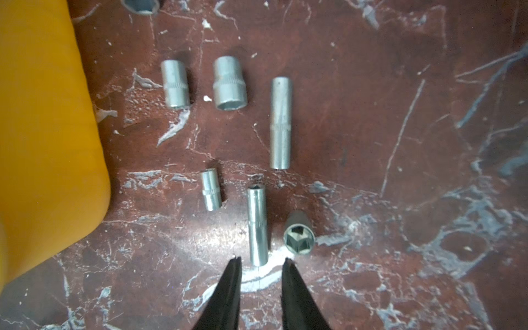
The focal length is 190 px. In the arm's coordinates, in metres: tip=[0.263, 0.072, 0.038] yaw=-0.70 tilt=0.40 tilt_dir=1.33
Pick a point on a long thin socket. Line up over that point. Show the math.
Long thin socket: at (257, 220)
Going straight down, the gripper lands at: (267, 245)
Error right in the picture ≈ -0.005 m
Error up in the picture ≈ 0.015 m
Picture right, in the arm's axes = (cos(yaw), sin(yaw)) = (cos(-0.70), sin(-0.70)) = (0.765, -0.644)
Picture up, in the arm's axes = (-sin(yaw), cos(yaw)) = (0.644, 0.765)
Move = error right × picture right + error up × picture up = -0.005 × (0.765, -0.644) + 0.015 × (0.644, 0.765) = (0.006, 0.015) m
Goal = tip + move = (0.263, 0.072) + (0.006, 0.015) = (0.269, 0.087) m
Length of the move = √(0.006² + 0.015²) = 0.016 m
Already lined up (within 0.02 m)? 0.016 < 0.02, so yes
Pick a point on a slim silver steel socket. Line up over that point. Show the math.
Slim silver steel socket: at (209, 176)
Going straight down, the gripper lands at: (267, 245)
Error right in the picture ≈ -0.036 m
Error up in the picture ≈ 0.039 m
Picture right, in the arm's axes = (cos(yaw), sin(yaw)) = (cos(-0.70), sin(-0.70)) = (0.765, -0.644)
Picture up, in the arm's axes = (-sin(yaw), cos(yaw)) = (0.644, 0.765)
Move = error right × picture right + error up × picture up = -0.036 × (0.765, -0.644) + 0.039 × (0.644, 0.765) = (-0.002, 0.053) m
Goal = tip + move = (0.263, 0.072) + (-0.002, 0.053) = (0.261, 0.125) m
Length of the move = √((-0.002)² + 0.053²) = 0.053 m
Already lined up (within 0.02 m)? 0.053 ≥ 0.02, so no
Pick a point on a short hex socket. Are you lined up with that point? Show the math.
Short hex socket: at (230, 85)
Going straight down, the gripper lands at: (267, 245)
Error right in the picture ≈ -0.018 m
Error up in the picture ≈ 0.088 m
Picture right, in the arm's axes = (cos(yaw), sin(yaw)) = (cos(-0.70), sin(-0.70)) = (0.765, -0.644)
Picture up, in the arm's axes = (-sin(yaw), cos(yaw)) = (0.644, 0.765)
Move = error right × picture right + error up × picture up = -0.018 × (0.765, -0.644) + 0.088 × (0.644, 0.765) = (0.043, 0.079) m
Goal = tip + move = (0.263, 0.072) + (0.043, 0.079) = (0.306, 0.151) m
Length of the move = √(0.043² + 0.079²) = 0.090 m
Lined up (within 0.02 m)? 0.090 ≥ 0.02, so no
